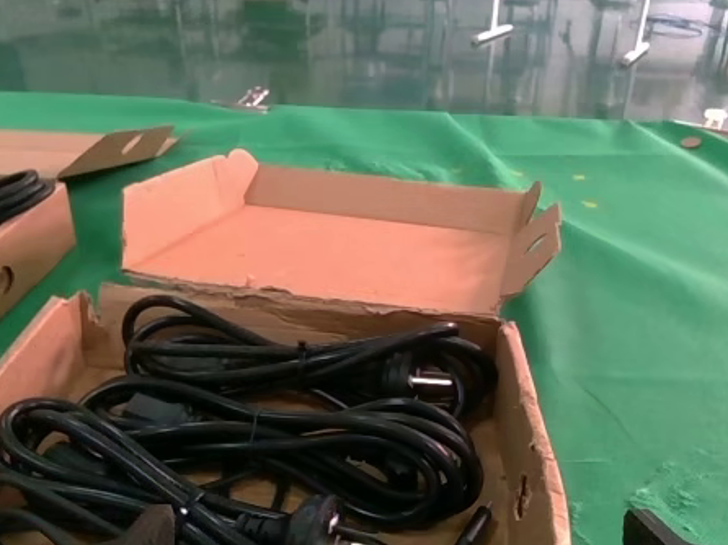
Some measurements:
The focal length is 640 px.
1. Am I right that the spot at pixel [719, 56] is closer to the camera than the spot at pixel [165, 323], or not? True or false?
False.
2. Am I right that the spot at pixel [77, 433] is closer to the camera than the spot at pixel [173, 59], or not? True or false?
True.
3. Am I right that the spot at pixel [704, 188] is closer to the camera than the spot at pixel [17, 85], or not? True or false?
True.
